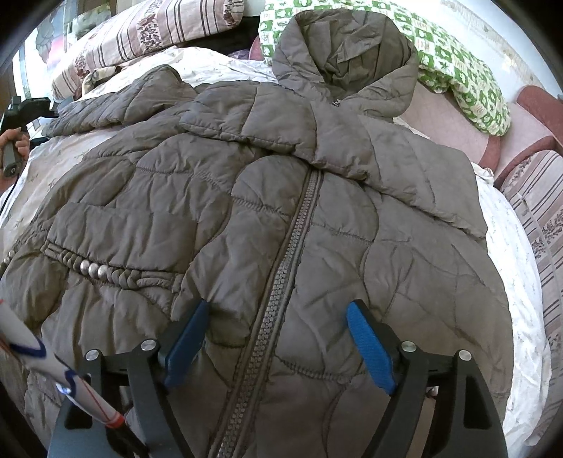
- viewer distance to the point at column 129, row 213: 5.2 inches.
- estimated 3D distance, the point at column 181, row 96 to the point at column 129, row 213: 8.5 inches.
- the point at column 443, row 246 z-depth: 6.5 inches.
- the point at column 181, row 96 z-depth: 9.2 inches.
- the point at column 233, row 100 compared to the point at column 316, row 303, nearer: The point at column 316, row 303.
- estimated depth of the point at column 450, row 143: 15.6 inches.
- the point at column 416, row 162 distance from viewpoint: 8.4 inches.
